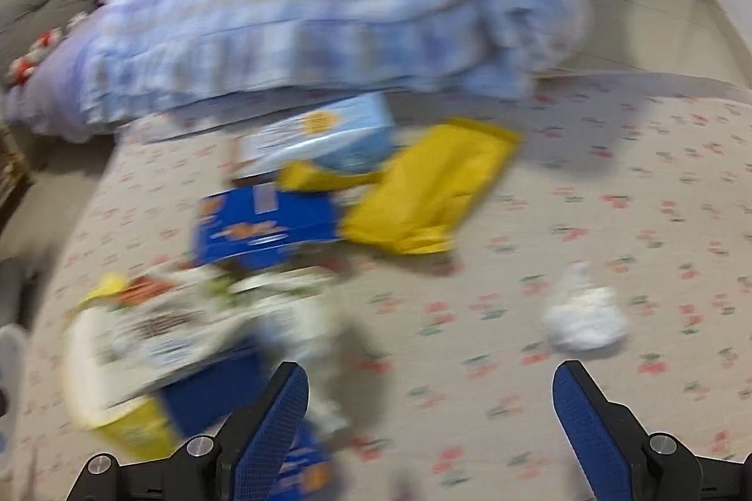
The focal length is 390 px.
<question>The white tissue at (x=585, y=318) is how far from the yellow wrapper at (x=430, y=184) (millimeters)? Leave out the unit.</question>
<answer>120</answer>
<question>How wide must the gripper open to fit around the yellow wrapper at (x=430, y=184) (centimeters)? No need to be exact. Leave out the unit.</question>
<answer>6</answer>
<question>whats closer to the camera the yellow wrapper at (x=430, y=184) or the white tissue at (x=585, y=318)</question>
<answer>white tissue</answer>
